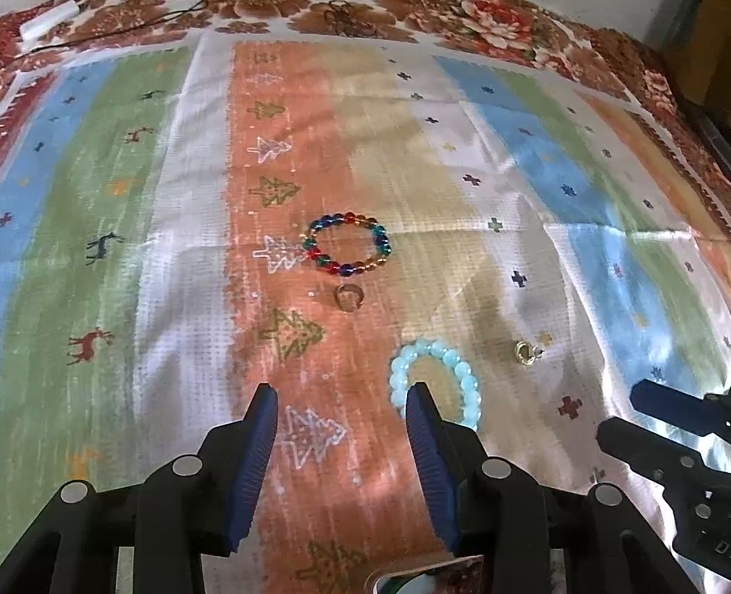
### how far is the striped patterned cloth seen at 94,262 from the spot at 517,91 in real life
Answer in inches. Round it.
25 inches.

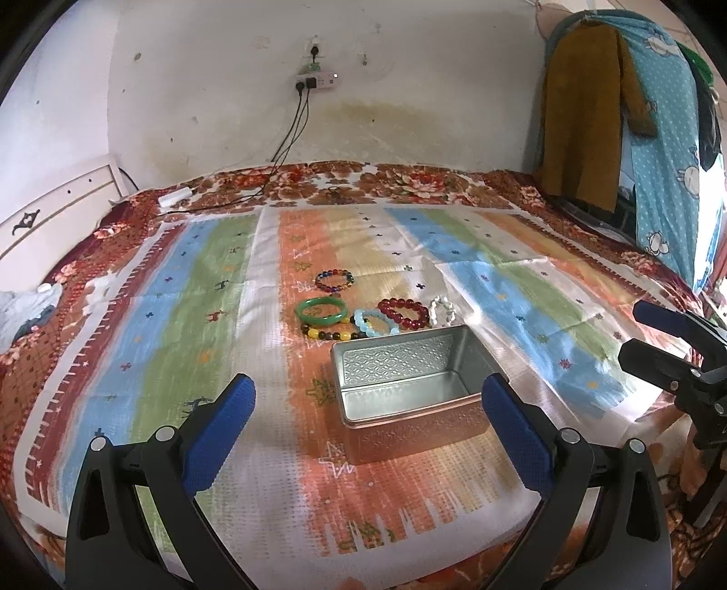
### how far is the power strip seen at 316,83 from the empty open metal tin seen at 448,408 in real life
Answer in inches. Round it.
45 inches.

